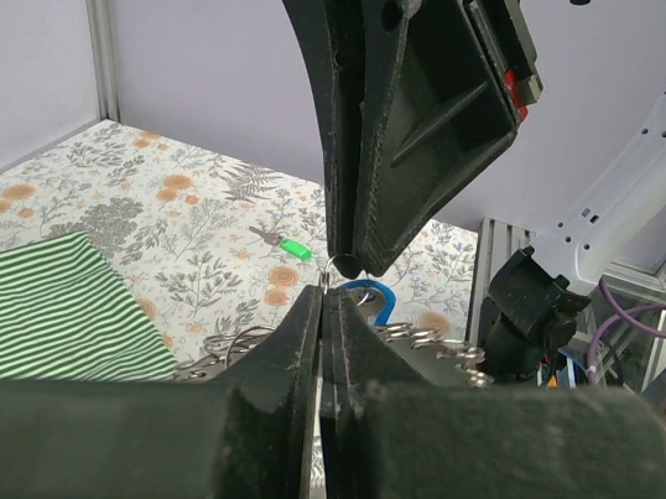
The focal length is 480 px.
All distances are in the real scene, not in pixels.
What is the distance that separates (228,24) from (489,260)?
1.839 feet

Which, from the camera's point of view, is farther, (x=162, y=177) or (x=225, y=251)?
(x=162, y=177)

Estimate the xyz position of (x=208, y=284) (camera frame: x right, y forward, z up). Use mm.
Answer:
(-155, 601, -43)

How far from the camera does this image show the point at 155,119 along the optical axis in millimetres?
911

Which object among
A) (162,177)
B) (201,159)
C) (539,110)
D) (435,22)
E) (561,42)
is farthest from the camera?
(201,159)

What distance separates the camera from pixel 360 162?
0.504ft

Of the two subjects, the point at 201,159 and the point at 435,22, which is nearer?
the point at 435,22

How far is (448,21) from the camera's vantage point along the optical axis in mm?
158

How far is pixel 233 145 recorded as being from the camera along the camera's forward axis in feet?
2.927

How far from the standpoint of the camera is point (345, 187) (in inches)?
6.30

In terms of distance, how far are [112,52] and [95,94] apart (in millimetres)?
88

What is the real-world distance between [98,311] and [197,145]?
473 mm

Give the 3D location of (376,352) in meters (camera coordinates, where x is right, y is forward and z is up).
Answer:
(0.008, 0.092, -0.020)

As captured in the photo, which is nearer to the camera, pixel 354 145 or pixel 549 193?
pixel 354 145

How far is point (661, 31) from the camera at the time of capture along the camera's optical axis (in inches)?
23.91

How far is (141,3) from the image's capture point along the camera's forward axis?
79.0 cm

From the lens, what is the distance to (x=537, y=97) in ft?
0.579

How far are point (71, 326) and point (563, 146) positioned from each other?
2.327ft

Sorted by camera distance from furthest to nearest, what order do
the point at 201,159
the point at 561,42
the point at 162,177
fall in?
the point at 201,159
the point at 162,177
the point at 561,42

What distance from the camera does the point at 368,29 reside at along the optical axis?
153 mm

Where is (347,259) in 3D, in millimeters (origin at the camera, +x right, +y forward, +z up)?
(5, 159, -3)

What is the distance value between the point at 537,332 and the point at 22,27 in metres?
0.814

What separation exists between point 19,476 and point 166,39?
0.909 m
